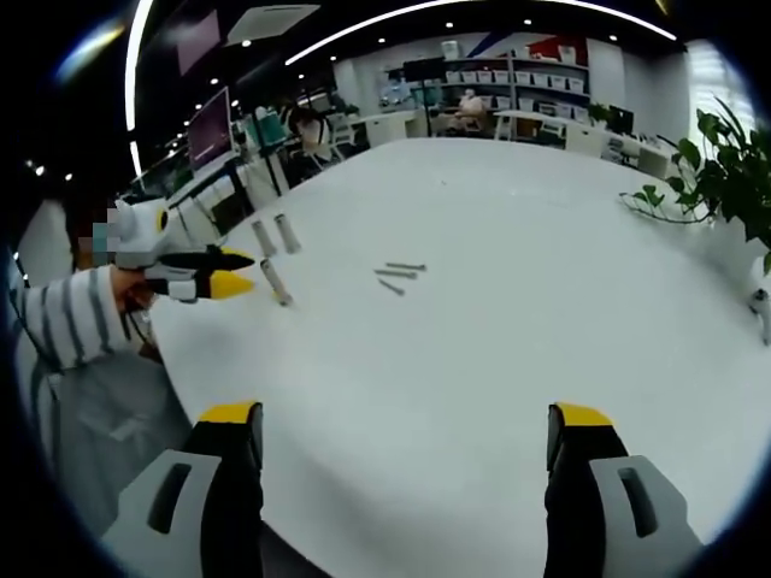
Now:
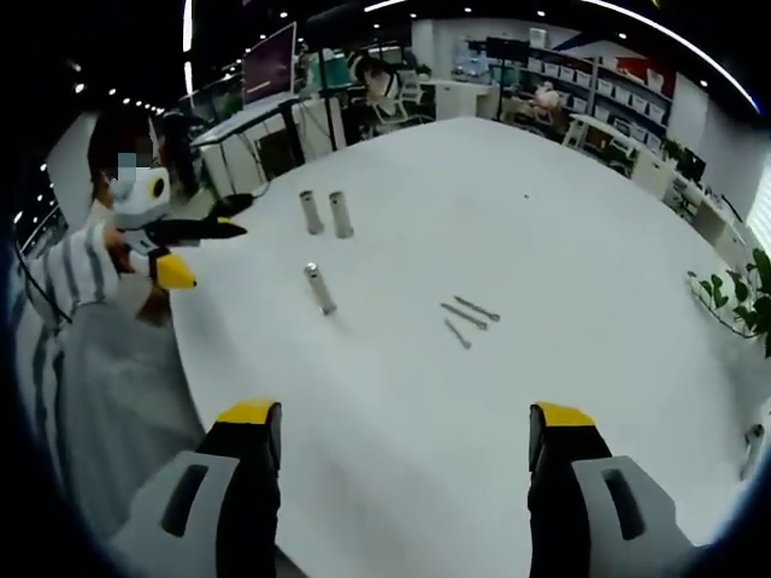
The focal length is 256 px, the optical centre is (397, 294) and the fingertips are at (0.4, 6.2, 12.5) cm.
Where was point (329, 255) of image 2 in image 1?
[283, 267]
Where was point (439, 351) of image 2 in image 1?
[378, 304]
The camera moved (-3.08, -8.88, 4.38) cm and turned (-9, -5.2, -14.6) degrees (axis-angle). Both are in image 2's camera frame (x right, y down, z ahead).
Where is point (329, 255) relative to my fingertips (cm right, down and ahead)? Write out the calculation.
Match in image 1: (283, 267)
Lens distortion: too large to triangulate
Estimated depth: about 32.4 cm
Right of the camera: about -9.0 cm
Down from the camera: about -5.0 cm
Offset = (right, down, depth) - fingertips = (-9.0, -5.0, 32.4) - (0.4, 6.2, 12.5) = (-9.4, -11.2, 19.9) cm
Between the fingers? no
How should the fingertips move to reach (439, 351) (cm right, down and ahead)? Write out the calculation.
Match in image 1: (378, 304)
Lens distortion: small
Without the rotation = (378, 304) rotated by (9, 5.2, 14.6) degrees = (404, 262)
Disparity in y = 262 - 351 = -89 px
Pixels from centre = 262 - 294 = -32 px
Depth = (focal length * move down - pixels from centre * move ahead) / disparity = (256 * (-8.88) - (-32) * 4.38) / (-89) = (-2273.28 - (-140.16)) / (-89) = -2133.12 / (-89) = 24.0 cm
Right of the camera: about 4.0 cm
Down from the camera: about 5.5 cm
Offset = (right, down, depth) - fingertips = (4.0, 5.5, 24.0) - (0.4, 6.2, 12.5) = (3.6, -0.7, 11.5) cm
Between the fingers? no
